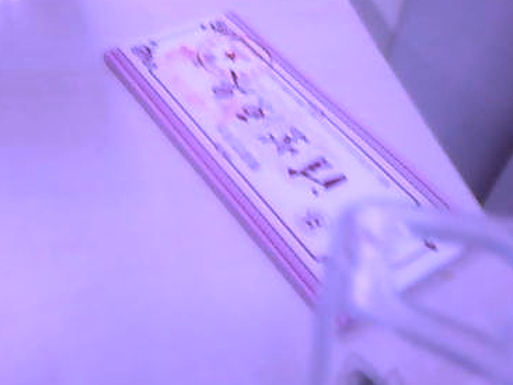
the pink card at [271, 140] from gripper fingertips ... 127 millimeters
